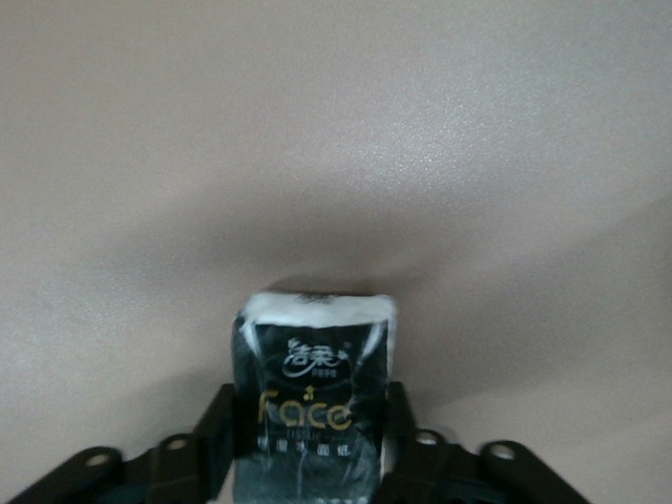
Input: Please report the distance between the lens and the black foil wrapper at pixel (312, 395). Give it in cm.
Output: 13.5 centimeters
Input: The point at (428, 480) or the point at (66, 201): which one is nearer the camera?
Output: the point at (428, 480)
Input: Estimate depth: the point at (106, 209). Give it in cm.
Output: 15.9 centimeters
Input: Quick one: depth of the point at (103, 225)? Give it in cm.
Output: 16.0 centimeters
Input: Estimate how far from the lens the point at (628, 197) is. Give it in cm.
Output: 14.6 centimeters
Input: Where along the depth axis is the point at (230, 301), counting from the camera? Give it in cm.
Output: 16.1 centimeters
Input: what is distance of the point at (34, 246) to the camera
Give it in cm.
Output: 16.3 centimeters
